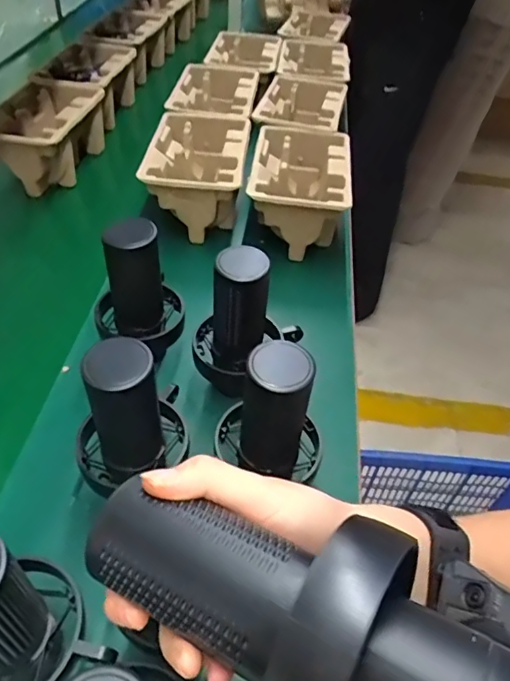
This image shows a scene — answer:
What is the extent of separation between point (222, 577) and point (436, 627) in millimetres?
83

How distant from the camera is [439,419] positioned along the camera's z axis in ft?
4.924

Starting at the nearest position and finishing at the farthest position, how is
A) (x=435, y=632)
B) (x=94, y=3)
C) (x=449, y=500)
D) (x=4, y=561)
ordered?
(x=435, y=632) < (x=4, y=561) < (x=449, y=500) < (x=94, y=3)

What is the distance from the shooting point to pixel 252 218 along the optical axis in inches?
30.03

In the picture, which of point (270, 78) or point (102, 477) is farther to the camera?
point (270, 78)

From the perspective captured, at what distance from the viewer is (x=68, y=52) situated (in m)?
0.970

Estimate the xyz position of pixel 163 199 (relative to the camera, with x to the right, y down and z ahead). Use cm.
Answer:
(-12.8, -19.7, 71.7)

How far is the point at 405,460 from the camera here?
1034 millimetres

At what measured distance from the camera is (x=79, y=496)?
0.492 meters

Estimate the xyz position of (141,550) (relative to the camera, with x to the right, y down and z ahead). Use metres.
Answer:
(-0.049, 0.091, 0.223)

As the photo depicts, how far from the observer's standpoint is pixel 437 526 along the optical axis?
0.962ft

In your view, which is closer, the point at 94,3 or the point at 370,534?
the point at 370,534

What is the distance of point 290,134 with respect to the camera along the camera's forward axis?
815 millimetres

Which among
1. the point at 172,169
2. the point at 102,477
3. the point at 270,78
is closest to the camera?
the point at 102,477

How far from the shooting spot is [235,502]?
241mm

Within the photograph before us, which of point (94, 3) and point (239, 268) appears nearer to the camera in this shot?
point (239, 268)

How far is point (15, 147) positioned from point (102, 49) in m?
0.393

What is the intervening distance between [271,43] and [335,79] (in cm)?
18.8

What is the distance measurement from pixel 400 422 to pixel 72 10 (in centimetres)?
146.3

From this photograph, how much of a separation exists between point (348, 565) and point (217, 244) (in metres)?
0.661

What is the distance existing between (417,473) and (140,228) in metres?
0.820

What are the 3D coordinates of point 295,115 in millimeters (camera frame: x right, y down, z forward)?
(73, -407, 928)

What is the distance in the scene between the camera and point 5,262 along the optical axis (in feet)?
2.830
